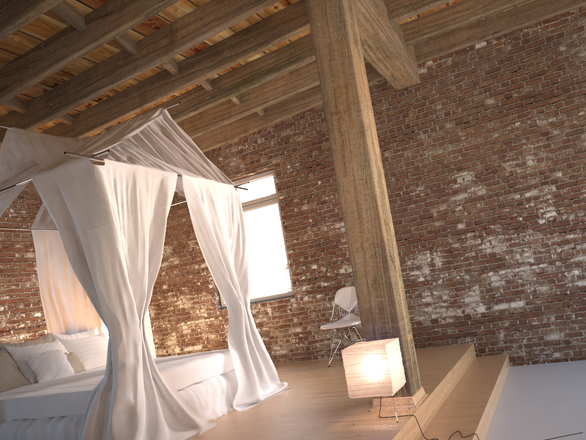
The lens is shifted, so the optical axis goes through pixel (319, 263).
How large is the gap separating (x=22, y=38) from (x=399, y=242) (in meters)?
4.37

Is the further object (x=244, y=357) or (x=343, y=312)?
(x=343, y=312)

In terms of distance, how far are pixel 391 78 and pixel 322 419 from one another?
3896 millimetres

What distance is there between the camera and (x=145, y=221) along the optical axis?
3.84 metres

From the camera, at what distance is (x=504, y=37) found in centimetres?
567

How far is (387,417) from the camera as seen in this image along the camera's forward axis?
11.0 feet

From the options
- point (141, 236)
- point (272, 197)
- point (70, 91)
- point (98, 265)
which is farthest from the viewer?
point (272, 197)

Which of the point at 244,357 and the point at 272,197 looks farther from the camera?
the point at 272,197

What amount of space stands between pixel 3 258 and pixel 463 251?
18.9 feet

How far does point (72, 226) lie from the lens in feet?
12.2

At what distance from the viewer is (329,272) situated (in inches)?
261

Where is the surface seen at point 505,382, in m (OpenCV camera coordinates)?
(1.87, 1.18, 5.02)

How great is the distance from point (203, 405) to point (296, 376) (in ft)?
5.54

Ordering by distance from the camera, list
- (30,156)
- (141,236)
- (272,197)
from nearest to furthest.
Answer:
(141,236)
(30,156)
(272,197)

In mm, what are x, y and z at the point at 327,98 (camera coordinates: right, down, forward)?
(65, -1221, 3743)

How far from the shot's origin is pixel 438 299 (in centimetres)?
605

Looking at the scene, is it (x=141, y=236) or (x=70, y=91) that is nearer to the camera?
(x=141, y=236)

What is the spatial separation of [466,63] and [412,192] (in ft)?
5.22

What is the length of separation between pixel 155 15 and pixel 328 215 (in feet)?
10.1

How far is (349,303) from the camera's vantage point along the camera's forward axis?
633 cm

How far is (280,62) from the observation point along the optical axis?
5480mm

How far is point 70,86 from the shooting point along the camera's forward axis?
5.19 meters

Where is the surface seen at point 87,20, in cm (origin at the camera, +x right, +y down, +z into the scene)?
(-195, -205, 425)
